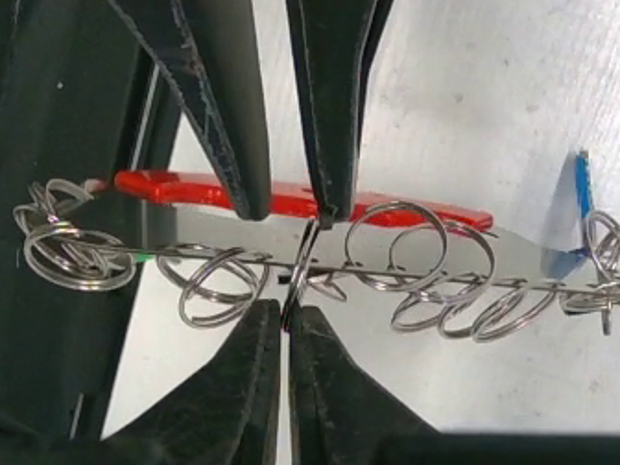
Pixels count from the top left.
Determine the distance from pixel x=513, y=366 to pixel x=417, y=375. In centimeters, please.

distance from pixel x=513, y=366 to pixel x=417, y=375 is roughly 3.8 centimeters

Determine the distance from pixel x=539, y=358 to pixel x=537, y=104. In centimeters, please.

distance from pixel x=539, y=358 to pixel x=537, y=104 is roughly 9.8 centimeters

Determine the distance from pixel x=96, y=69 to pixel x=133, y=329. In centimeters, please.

distance from pixel x=96, y=69 to pixel x=133, y=329 is roughly 11.7 centimeters

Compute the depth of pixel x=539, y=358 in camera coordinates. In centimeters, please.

In camera coordinates, pixel x=539, y=358 has a depth of 28.3 centimeters.

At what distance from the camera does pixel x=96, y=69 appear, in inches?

The depth of pixel x=96, y=69 is 12.3 inches.

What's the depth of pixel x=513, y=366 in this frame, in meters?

The distance between the lens and pixel x=513, y=366 is 0.287 meters.

